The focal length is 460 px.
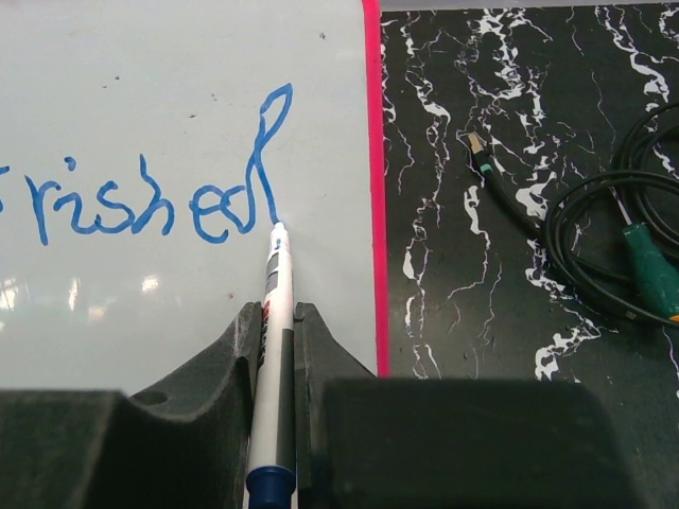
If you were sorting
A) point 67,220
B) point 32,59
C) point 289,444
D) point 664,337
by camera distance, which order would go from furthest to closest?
point 664,337
point 67,220
point 32,59
point 289,444

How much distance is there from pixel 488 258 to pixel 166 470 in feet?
1.23

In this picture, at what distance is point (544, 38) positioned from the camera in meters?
0.54

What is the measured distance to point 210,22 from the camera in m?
0.17

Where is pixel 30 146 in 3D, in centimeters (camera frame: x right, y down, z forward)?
(-13.3, -4.6, 18.6)

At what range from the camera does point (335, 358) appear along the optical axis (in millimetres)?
94

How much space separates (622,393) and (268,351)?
317 mm

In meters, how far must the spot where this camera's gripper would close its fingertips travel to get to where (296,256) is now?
0.06

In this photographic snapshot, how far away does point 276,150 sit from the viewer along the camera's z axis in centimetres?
19.0

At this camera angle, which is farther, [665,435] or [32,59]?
[665,435]

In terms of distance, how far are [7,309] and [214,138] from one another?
0.14 metres

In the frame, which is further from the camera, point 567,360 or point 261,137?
point 567,360

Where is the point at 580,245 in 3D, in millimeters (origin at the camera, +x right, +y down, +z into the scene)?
(200, -7, 397)

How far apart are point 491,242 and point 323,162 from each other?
253mm

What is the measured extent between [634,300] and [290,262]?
12.37 inches

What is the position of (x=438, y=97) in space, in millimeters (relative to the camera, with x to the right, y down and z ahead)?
(104, -166, 496)

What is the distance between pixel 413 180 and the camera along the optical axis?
440 mm

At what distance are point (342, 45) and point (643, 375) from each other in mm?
320

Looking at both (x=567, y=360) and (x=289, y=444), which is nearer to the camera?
(x=289, y=444)

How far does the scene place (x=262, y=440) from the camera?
0.293 ft

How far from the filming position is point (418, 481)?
0.099ft

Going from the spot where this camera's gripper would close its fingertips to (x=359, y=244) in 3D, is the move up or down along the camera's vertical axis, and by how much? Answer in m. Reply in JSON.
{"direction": "up", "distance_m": 0.023}

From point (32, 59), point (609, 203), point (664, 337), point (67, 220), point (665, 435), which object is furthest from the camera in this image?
point (609, 203)

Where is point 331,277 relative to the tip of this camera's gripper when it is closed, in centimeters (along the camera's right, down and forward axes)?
(1.6, -0.9, 5.6)

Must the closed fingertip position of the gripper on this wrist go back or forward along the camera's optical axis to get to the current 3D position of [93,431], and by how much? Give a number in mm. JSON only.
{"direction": "back", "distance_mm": 115}

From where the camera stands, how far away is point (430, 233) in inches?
16.10

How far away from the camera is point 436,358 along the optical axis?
1.155 feet
